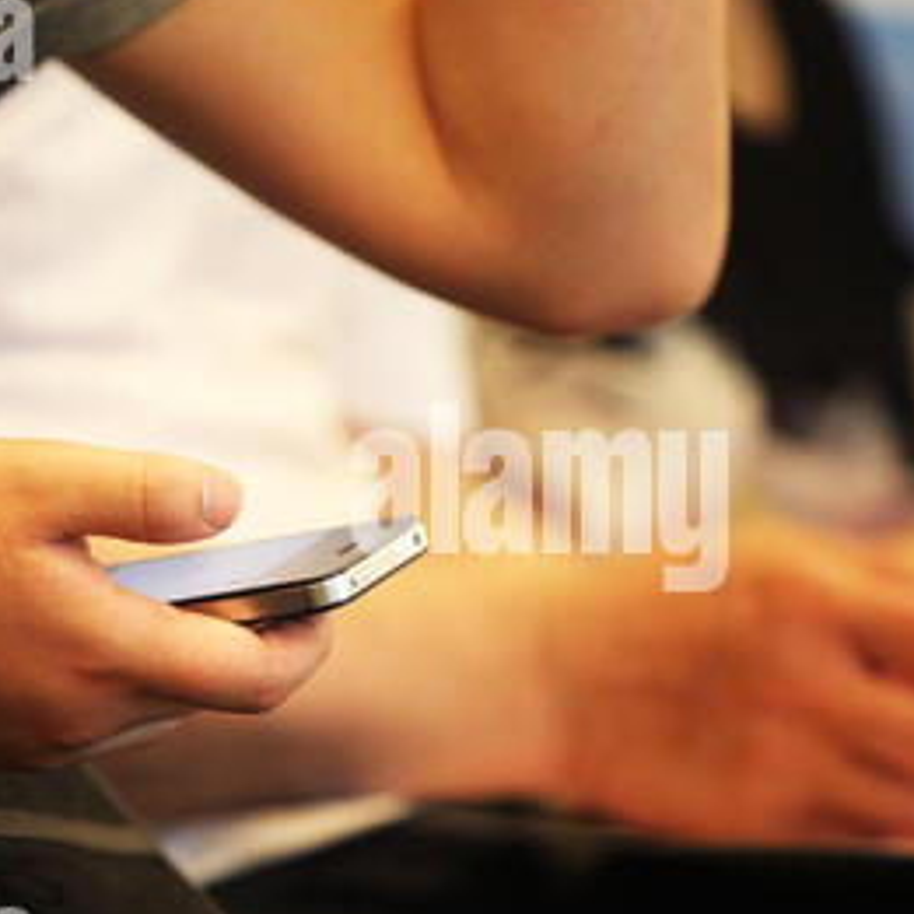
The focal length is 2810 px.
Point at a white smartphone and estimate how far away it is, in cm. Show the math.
Position in the image: (278, 572)
Endpoints: (110, 576), (425, 551)
Size in the image = sqrt((425 - 110)^2 + (576 - 551)^2) = 316 px
True size: about 7.7 cm
Depth = focal length * true size / size in the image = 2810 * 7.7 / 316 = 68.5 cm
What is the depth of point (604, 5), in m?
0.704
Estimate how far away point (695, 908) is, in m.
0.957
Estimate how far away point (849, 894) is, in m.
0.936
